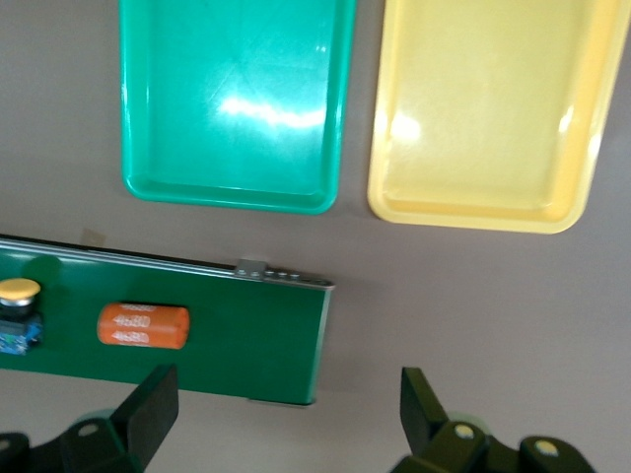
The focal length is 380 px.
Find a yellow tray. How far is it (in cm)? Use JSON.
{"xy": [496, 88], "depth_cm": 45.1}
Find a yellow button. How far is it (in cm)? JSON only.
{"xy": [14, 290], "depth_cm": 41.3}
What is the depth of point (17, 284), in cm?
42.1
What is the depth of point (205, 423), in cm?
54.2
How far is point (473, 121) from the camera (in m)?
0.459
